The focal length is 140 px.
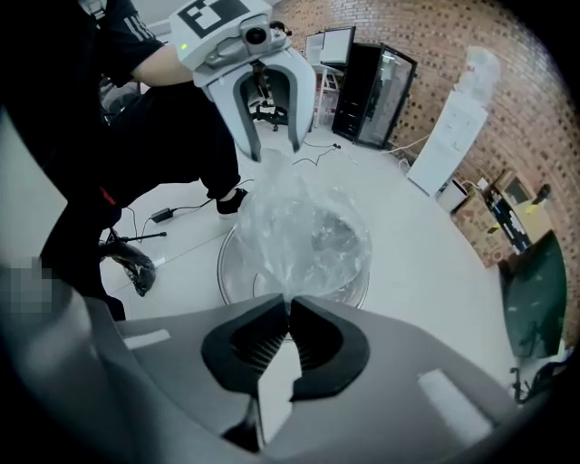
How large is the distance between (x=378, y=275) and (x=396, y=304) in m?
0.142

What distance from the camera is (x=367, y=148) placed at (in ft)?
4.131

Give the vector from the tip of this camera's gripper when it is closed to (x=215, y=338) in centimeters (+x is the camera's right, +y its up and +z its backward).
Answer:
(-2.5, 0.5, 6.2)

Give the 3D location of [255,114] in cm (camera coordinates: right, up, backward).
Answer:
(-40.4, 130.9, -129.6)

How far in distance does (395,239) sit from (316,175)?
0.602 m

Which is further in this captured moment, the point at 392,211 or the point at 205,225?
the point at 392,211

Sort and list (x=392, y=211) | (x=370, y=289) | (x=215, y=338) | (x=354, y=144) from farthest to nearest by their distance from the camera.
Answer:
1. (x=354, y=144)
2. (x=392, y=211)
3. (x=370, y=289)
4. (x=215, y=338)

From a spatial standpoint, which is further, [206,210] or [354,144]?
[354,144]

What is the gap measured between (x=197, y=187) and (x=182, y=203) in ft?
0.466

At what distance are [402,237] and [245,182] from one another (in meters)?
0.943

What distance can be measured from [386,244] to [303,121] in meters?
0.677

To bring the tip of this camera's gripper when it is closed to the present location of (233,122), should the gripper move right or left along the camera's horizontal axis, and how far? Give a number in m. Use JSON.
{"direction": "left", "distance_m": 0.048}

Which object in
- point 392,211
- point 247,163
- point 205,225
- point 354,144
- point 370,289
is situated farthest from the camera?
point 354,144

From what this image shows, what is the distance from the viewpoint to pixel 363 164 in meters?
1.013

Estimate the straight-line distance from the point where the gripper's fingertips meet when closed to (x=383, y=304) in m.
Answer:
0.543

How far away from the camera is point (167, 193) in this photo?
2.268 ft

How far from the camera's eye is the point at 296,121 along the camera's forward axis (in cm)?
10.9

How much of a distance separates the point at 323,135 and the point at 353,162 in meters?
0.613

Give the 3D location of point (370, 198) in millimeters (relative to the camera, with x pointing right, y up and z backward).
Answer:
(493, 181, -762)

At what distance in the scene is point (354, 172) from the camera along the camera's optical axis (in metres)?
0.915

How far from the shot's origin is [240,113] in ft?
0.344

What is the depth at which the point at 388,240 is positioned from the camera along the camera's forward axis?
1.938ft

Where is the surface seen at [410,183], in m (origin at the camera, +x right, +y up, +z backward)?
(1.047, 0.383, -0.936)

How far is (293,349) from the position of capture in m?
0.345

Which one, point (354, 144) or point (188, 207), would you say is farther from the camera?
point (354, 144)

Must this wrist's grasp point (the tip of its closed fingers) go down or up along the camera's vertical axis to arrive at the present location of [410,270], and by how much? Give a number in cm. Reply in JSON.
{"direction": "down", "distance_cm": 14.9}

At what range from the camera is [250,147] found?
0.118 meters
